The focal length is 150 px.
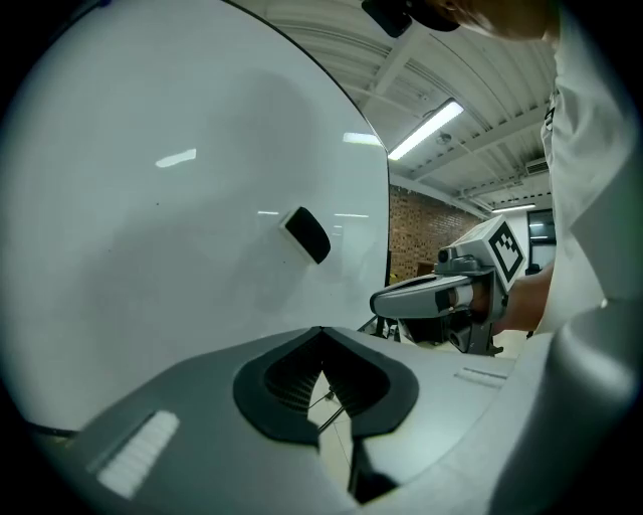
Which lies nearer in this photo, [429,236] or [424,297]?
[424,297]

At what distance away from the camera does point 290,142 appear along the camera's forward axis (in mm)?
264

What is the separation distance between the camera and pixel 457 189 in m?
3.294

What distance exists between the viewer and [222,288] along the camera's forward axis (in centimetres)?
19.2

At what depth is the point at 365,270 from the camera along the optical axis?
0.552 m

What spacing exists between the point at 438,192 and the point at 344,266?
4611 mm

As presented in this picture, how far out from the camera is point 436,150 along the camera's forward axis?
2237 millimetres

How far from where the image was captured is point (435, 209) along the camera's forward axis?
128.23 inches

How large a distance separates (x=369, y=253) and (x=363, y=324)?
0.287m

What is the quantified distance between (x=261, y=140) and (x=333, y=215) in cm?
23.6

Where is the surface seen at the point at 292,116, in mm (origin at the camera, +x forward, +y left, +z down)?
(257, 64, -306)

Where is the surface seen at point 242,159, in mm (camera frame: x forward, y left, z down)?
(197, 124, -152)

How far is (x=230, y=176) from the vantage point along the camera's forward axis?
18.8 centimetres

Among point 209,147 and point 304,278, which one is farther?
point 304,278

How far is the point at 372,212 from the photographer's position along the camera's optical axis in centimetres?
59.1

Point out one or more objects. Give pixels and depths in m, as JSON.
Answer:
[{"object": "long fluorescent ceiling tube", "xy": [427, 130], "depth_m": 1.358}]

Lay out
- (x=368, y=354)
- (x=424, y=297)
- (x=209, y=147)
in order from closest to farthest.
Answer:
1. (x=368, y=354)
2. (x=424, y=297)
3. (x=209, y=147)

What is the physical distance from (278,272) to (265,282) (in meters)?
0.031
